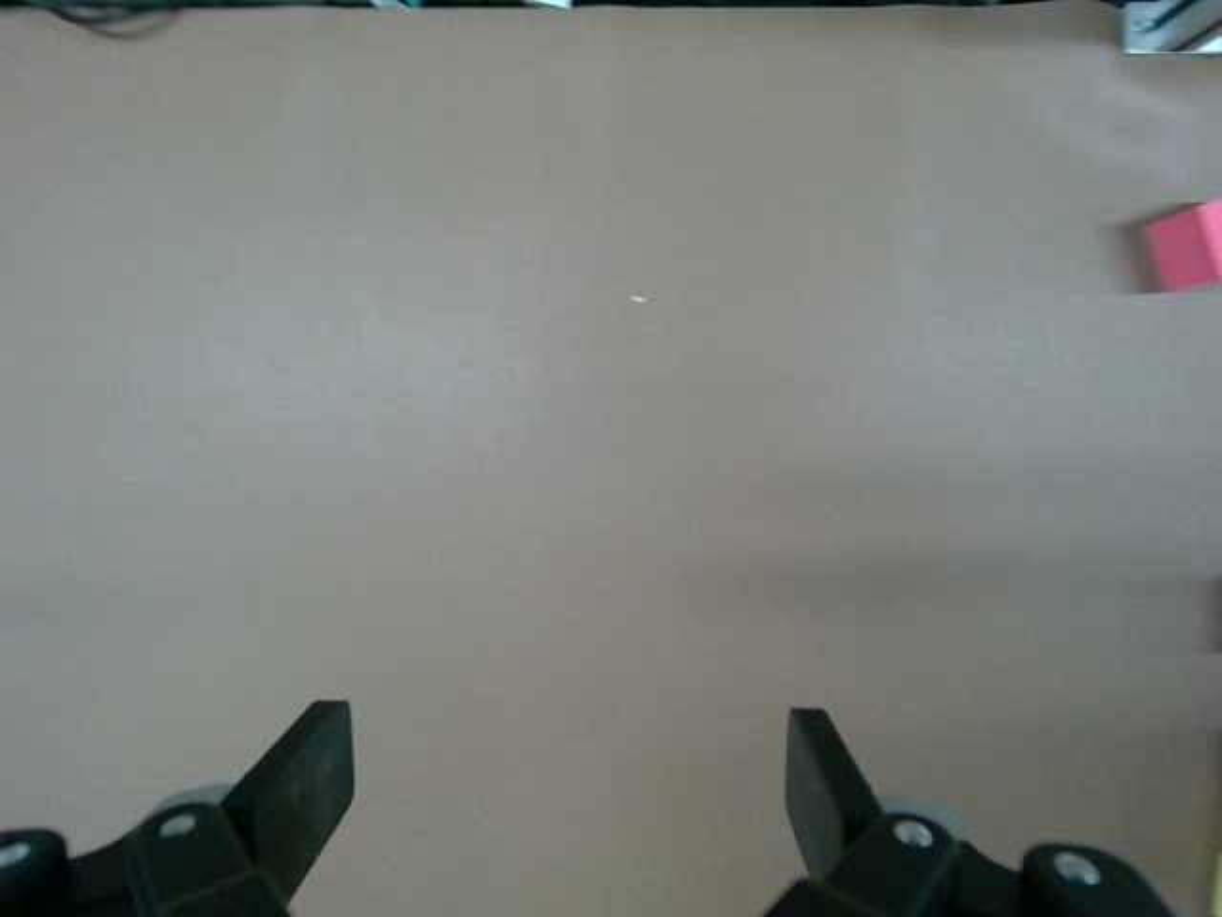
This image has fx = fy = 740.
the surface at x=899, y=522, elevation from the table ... 0.0 cm
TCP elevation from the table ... 48.0 cm
